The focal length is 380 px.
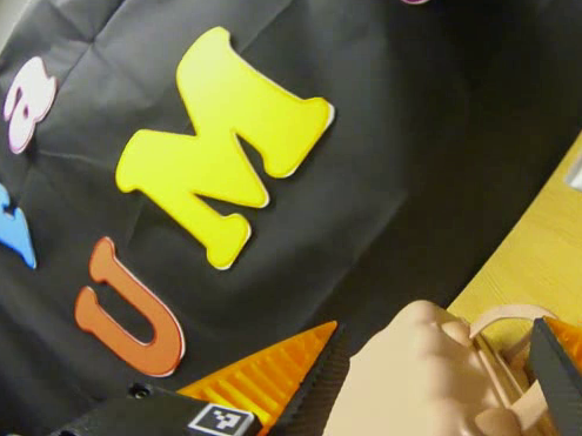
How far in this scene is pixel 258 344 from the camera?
0.612 m

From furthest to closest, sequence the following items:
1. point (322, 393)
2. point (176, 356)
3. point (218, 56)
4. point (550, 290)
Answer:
point (176, 356)
point (218, 56)
point (550, 290)
point (322, 393)

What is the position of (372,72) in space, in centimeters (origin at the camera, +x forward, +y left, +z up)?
(47.9, -10.4, 23.2)

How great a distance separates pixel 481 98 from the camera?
44.4 centimetres

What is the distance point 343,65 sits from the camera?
0.489 metres

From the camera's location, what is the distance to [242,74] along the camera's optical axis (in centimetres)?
53.4

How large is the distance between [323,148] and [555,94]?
0.361 m

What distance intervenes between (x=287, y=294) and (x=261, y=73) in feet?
1.236

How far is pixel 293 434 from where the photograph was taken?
85mm

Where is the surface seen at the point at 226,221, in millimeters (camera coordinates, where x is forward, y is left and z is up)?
(581, 103, -8)

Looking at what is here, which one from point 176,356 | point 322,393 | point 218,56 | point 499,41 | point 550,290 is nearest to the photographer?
point 322,393

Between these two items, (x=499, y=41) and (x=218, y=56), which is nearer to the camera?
(x=499, y=41)

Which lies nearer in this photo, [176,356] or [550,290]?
[550,290]

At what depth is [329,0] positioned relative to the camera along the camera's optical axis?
0.475 m

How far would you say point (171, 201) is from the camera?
1.999 ft

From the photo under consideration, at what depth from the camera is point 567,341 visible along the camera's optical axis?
9.9cm

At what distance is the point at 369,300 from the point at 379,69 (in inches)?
15.09

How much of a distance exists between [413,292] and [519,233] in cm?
18.7

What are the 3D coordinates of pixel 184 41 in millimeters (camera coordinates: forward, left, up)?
(563, 213, 317)

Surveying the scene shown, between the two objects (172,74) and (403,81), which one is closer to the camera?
(403,81)

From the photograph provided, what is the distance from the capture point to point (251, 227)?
0.572 meters

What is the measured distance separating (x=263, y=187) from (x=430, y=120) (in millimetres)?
265

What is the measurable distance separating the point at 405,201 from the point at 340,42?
0.279 meters
